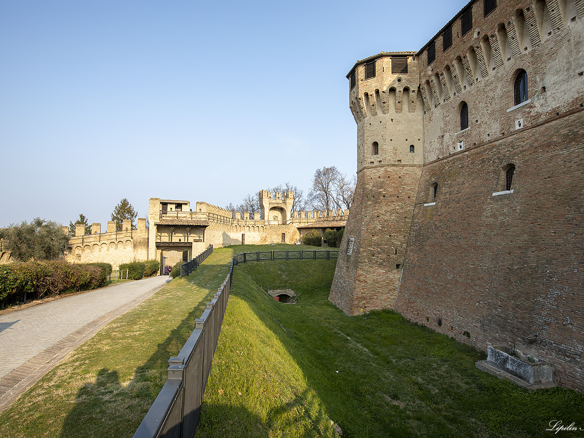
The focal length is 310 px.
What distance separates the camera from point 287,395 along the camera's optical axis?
20.5 feet

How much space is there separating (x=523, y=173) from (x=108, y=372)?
12750 millimetres

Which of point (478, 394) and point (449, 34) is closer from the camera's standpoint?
point (478, 394)

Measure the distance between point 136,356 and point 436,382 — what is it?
26.0ft

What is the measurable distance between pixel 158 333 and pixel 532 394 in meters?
9.37

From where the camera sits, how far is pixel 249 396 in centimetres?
540

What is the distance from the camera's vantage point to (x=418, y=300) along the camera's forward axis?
13.7 metres

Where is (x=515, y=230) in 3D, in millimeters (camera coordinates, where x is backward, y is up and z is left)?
(-10012, -366, -7337)

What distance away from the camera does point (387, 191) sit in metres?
16.5

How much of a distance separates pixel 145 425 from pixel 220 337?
517 centimetres

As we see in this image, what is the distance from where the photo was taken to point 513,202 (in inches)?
408

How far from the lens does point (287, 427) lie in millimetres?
5317

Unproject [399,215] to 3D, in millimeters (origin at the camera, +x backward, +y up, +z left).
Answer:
(-16209, 196, -5664)

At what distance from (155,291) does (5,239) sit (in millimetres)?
19398

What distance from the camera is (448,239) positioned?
12862mm

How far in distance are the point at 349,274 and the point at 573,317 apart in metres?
9.81

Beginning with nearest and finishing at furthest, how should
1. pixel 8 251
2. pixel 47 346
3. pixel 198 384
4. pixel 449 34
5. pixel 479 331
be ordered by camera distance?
pixel 198 384, pixel 47 346, pixel 479 331, pixel 449 34, pixel 8 251

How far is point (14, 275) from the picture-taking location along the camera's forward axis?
12.2 metres

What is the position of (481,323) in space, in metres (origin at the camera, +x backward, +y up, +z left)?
(-10.31, -3.53, -6.39)

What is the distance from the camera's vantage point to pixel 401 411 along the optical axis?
7.64m

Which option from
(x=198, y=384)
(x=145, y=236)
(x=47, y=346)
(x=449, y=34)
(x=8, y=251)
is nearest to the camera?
(x=198, y=384)

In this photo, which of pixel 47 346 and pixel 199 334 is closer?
pixel 199 334

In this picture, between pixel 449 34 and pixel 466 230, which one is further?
pixel 449 34
